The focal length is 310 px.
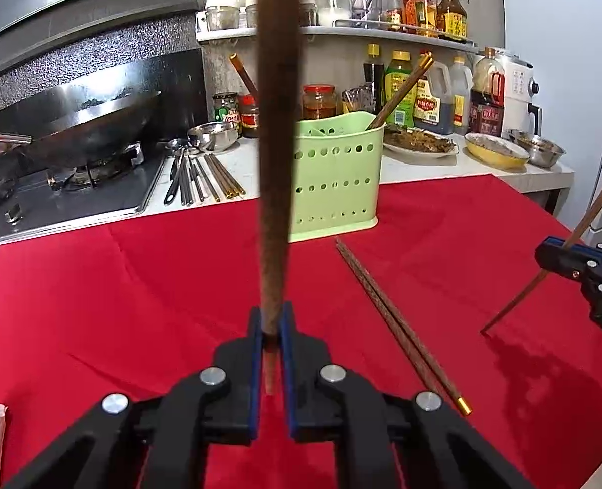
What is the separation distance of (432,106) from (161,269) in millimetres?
856

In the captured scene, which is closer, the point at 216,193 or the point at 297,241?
the point at 297,241

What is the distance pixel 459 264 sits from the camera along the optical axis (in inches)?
13.20

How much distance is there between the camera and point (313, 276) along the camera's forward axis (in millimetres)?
324

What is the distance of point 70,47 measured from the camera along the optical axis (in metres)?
0.533

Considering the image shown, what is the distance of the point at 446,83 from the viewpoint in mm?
768

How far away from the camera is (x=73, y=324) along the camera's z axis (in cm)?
25.0

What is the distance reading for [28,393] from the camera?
0.567ft

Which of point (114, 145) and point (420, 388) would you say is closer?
point (420, 388)

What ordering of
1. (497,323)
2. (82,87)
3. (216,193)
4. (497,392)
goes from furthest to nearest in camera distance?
(82,87) > (216,193) > (497,323) > (497,392)

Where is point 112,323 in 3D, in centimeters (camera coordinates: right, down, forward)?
(-18.5, 8.0, 25.9)

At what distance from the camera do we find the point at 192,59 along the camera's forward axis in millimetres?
672

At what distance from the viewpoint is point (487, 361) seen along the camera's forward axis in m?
0.224

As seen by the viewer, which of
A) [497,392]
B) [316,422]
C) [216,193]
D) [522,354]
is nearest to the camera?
[316,422]

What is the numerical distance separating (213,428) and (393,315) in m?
0.238

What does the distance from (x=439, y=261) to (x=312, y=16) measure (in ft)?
2.118

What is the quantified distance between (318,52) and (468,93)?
1.553 feet

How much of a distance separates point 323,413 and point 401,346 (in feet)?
0.658

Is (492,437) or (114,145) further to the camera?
(114,145)

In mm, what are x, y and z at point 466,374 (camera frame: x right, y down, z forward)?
(142, 108, 216)

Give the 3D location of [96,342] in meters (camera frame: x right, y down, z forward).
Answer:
(-0.191, 0.095, 0.236)

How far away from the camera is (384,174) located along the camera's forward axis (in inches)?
22.10

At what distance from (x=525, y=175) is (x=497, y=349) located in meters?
0.603
